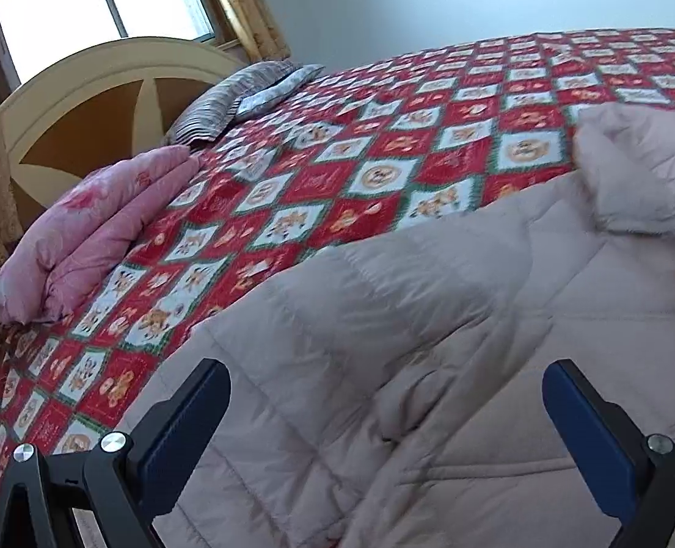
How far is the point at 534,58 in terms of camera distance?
697 millimetres

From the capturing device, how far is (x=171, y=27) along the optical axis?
1.422 m

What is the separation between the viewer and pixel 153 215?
0.719m

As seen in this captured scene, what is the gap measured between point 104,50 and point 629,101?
4.997 feet

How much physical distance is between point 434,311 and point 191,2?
2.049 m

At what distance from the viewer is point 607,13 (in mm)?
1256

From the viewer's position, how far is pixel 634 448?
5.5 centimetres

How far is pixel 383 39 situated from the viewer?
1.935 m

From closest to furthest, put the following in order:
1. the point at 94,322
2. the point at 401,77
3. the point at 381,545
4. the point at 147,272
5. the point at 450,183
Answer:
the point at 381,545
the point at 450,183
the point at 94,322
the point at 147,272
the point at 401,77

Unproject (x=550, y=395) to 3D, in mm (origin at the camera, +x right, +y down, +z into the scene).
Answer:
(63, 38, 96)

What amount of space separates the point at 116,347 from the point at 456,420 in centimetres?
40.8

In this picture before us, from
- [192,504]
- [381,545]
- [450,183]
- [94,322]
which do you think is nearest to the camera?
[381,545]

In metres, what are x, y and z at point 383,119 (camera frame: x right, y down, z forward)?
(0.080, -0.285, 0.653)

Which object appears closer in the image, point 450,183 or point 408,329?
point 408,329

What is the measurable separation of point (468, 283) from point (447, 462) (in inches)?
4.24

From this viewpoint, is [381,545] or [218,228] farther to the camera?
[218,228]

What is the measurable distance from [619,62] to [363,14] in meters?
1.793

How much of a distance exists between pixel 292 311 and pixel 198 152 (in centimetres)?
103.4

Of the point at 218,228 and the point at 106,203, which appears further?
the point at 106,203

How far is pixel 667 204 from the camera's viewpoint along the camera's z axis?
18.9 cm

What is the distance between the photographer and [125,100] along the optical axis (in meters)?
1.112

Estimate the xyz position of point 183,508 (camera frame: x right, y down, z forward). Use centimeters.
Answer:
(-9.9, 14.4, 18.5)

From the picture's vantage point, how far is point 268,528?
0.175 m
